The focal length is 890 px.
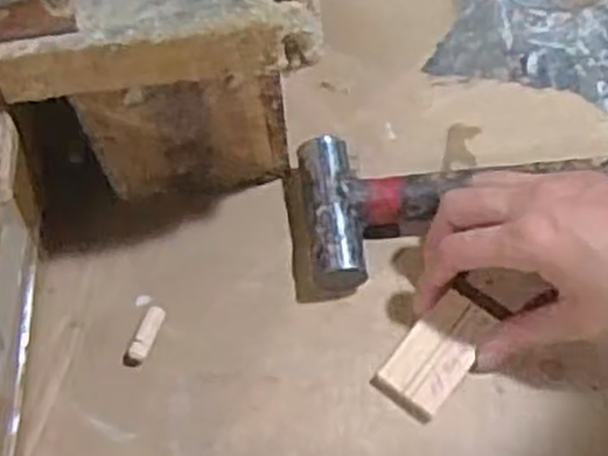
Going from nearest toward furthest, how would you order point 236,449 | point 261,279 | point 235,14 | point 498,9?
1. point 235,14
2. point 236,449
3. point 261,279
4. point 498,9

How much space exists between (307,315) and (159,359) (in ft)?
0.274

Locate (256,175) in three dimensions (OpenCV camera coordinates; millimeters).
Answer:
(-28, -31, 521)

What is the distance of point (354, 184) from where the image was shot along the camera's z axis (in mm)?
492

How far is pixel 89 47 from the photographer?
380 millimetres

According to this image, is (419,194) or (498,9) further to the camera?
(498,9)

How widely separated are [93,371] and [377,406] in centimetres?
15.2

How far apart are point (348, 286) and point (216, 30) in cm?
17.2

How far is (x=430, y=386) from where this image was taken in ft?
1.514

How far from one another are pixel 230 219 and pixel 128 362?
10.3 centimetres

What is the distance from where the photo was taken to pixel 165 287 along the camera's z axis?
502 millimetres

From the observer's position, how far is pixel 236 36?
38.7cm

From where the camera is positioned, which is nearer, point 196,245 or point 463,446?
point 463,446

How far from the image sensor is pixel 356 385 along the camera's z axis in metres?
0.473

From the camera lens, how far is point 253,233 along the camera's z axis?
52.0 centimetres

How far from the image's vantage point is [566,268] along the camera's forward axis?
1.366ft

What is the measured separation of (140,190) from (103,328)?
0.080 m

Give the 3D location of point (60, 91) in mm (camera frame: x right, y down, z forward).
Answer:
(-110, -62, 401)

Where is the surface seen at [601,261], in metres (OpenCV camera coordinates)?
(0.137, 0.016, 0.411)

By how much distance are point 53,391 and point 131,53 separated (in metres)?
0.194

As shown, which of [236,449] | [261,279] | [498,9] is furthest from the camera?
[498,9]

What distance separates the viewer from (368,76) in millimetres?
561

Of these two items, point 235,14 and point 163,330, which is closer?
point 235,14
